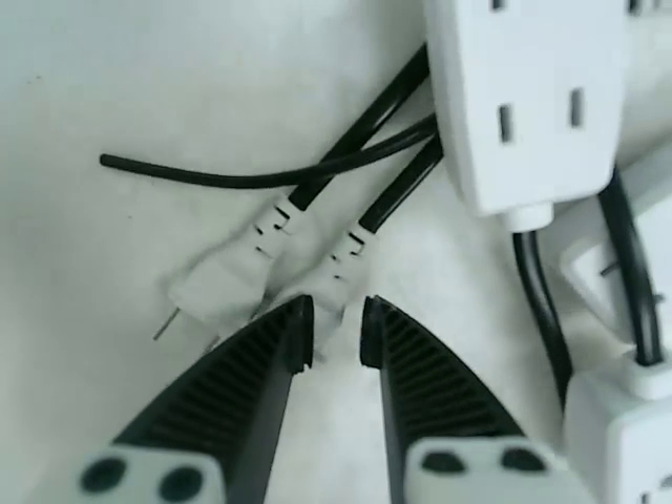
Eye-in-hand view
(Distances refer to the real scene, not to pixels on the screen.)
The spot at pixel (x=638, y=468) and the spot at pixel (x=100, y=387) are 6 inches apart.
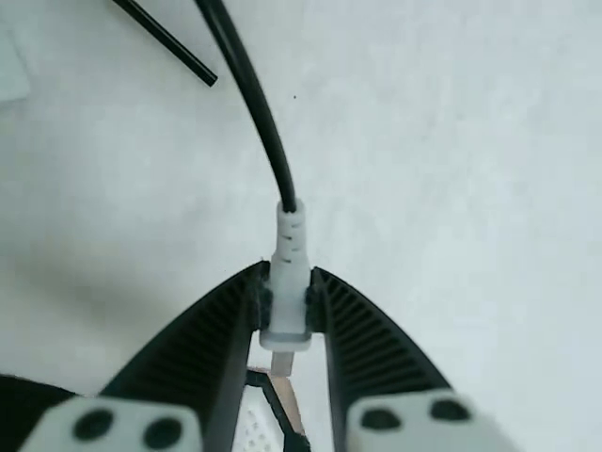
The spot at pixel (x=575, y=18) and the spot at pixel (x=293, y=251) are 5 inches apart.
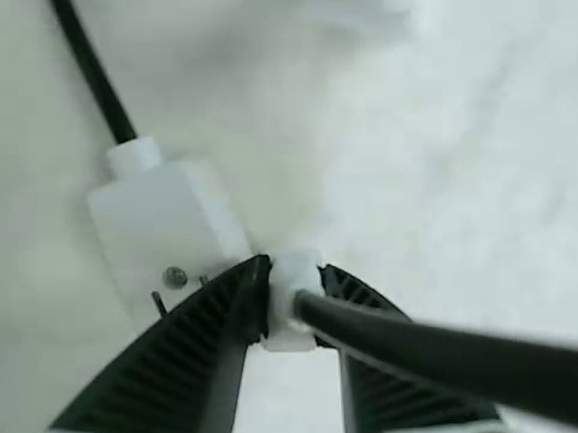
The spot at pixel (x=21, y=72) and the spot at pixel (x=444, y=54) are 4 inches apart.
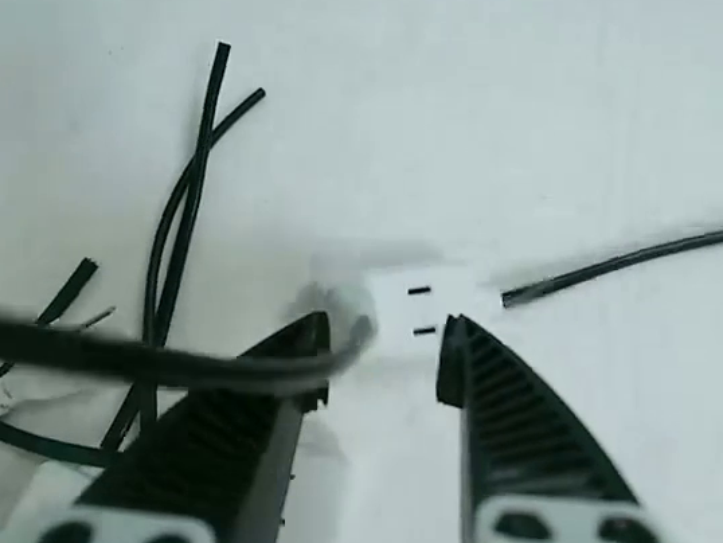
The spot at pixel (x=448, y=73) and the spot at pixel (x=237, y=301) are 4 inches apart.
